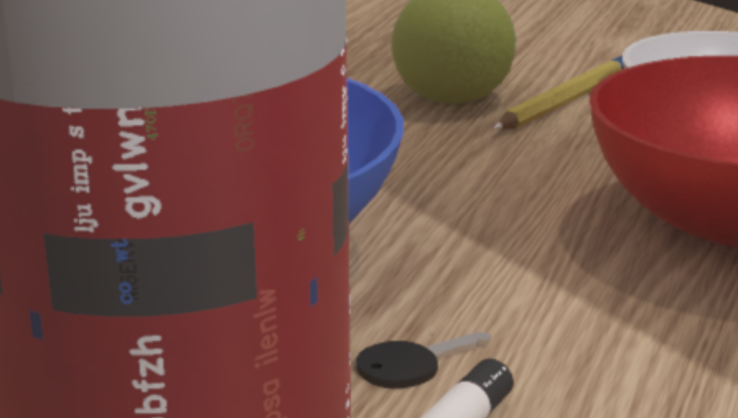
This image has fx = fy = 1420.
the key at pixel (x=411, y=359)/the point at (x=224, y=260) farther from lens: The key at pixel (x=411, y=359).
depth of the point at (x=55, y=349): 11.5 inches.
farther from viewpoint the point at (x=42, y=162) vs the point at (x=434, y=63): The point at (x=434, y=63).
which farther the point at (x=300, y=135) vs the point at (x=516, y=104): The point at (x=516, y=104).
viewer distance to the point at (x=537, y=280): 21.6 inches.
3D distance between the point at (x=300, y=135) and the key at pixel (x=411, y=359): 8.3 inches.
